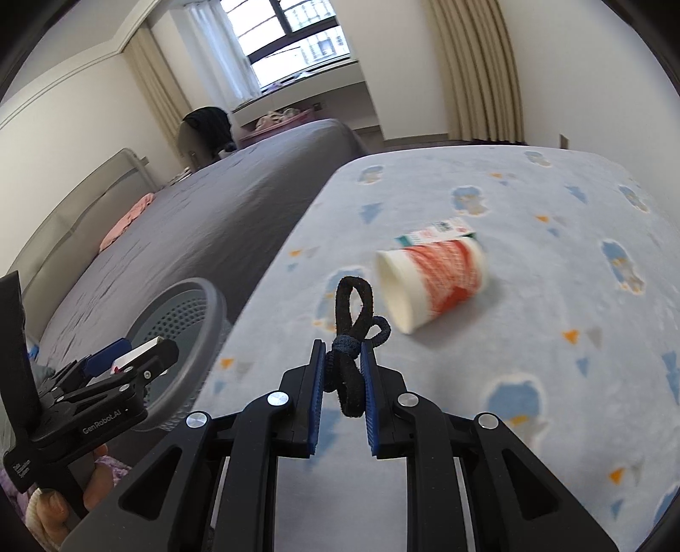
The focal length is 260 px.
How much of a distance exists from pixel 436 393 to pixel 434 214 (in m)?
0.236

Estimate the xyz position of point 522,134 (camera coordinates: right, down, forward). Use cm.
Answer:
(120.6, -103.8, 119.0)

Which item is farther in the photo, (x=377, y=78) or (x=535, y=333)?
(x=377, y=78)

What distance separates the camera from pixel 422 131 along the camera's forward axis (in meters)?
1.617

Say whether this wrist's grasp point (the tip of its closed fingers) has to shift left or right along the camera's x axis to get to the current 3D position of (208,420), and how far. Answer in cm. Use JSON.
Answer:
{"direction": "left", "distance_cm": 4.0}

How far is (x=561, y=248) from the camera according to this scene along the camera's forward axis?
21.3 cm

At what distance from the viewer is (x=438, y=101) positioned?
137.5 cm

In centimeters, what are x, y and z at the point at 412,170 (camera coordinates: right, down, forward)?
(12.9, -21.9, 42.8)

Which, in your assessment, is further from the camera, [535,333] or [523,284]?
[523,284]

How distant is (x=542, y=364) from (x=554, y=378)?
1.6 cm

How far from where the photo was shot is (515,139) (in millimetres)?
1247

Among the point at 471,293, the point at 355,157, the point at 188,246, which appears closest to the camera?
the point at 471,293

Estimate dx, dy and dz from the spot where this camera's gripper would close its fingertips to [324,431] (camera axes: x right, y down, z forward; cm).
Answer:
(-1.5, 7.4, 5.4)

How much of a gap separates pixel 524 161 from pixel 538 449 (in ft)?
1.536

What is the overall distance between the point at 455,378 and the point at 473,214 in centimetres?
21.9

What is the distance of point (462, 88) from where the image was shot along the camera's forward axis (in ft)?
3.781

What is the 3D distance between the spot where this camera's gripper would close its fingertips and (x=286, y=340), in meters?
0.142

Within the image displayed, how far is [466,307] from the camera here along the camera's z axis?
0.216 m

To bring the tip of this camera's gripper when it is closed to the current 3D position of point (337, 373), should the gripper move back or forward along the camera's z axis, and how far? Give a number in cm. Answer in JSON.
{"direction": "back", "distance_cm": 1.9}

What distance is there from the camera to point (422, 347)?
20.6 centimetres

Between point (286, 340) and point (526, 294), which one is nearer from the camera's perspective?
point (526, 294)

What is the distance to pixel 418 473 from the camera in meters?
0.048

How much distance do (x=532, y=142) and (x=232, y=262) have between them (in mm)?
1729

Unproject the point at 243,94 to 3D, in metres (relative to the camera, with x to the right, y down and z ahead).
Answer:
(-1.036, -2.067, 2.037)

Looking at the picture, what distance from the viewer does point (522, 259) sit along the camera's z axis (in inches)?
8.88

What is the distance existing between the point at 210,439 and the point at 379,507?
14.2 cm

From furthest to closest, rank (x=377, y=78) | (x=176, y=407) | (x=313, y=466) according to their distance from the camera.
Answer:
(x=377, y=78) → (x=176, y=407) → (x=313, y=466)
